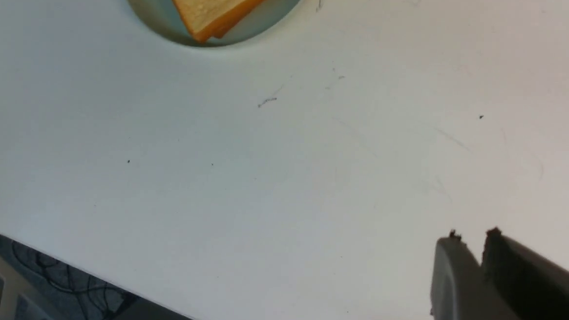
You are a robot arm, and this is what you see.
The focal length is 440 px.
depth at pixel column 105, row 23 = 42.6cm
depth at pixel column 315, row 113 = 36.1cm
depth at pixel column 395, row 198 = 33.1cm
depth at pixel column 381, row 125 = 34.5cm
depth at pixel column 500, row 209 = 31.0cm
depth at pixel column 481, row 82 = 33.0cm
